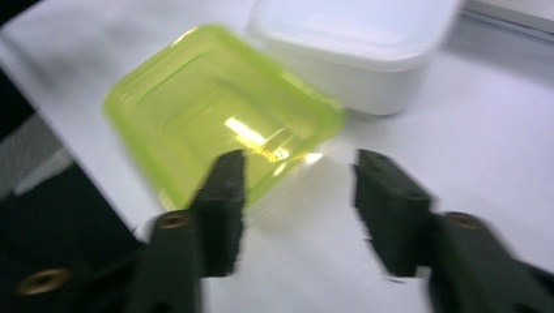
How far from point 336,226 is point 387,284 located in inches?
1.73

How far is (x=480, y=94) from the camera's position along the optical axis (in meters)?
0.208

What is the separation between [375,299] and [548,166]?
13.7 centimetres

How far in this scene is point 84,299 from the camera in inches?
2.14

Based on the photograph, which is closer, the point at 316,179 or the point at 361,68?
the point at 361,68

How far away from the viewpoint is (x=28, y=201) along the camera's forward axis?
303 millimetres

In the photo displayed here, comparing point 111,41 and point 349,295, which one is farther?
point 111,41

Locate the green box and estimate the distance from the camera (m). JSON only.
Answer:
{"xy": [222, 123], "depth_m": 0.241}

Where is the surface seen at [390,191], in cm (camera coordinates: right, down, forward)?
(3.0, 0.9, 7.5)

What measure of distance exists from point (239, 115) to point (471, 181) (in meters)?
0.175

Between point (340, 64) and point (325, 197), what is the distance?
0.088m

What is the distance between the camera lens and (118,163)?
0.243 meters

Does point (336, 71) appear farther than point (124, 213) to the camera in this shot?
No

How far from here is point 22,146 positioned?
3.295 ft

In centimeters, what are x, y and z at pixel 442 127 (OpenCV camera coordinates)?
(11.8, -2.1, 20.2)

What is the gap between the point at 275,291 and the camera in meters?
0.175

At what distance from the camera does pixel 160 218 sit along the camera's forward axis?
0.071m

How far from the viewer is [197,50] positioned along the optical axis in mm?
222
